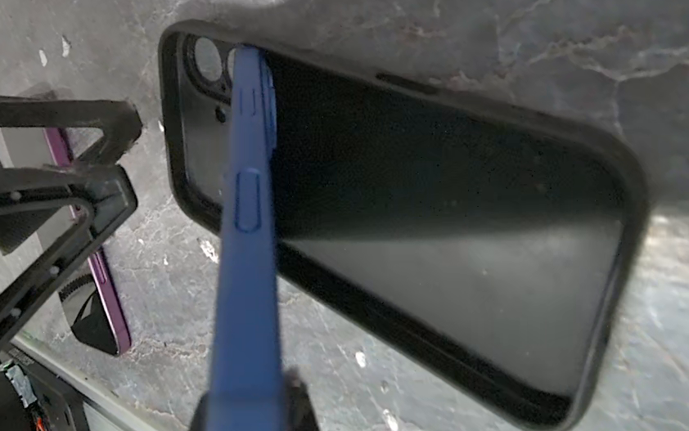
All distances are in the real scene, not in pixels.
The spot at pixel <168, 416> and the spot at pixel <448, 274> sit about twenty-two centimetres from each other.
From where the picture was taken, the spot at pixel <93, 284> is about thirty-one centimetres away.
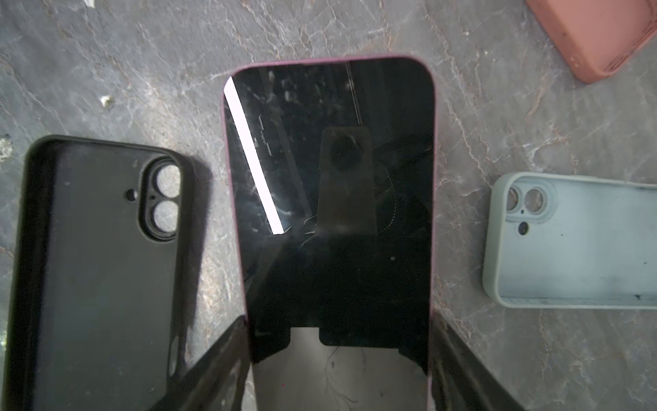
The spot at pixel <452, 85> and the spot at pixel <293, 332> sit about fifteen centimetres from each other.
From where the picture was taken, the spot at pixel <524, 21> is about fourteen centimetres away.
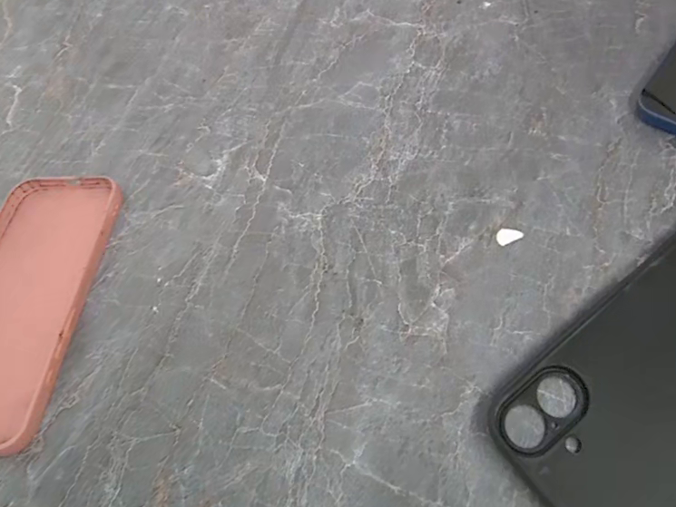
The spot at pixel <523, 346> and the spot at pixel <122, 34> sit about thirty-five centimetres from each other.
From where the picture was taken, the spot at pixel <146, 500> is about twenty-seven centimetres away.
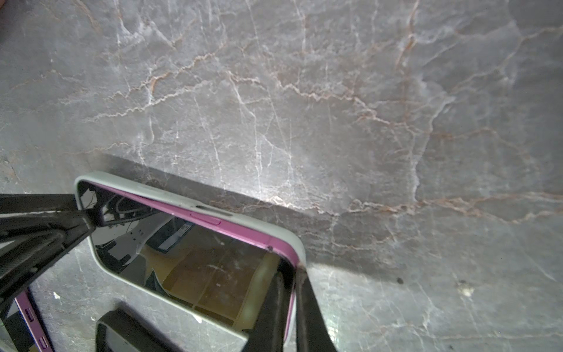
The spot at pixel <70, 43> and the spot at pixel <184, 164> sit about nine centimetres from each other.
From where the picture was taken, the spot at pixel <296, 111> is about nine centimetres away.
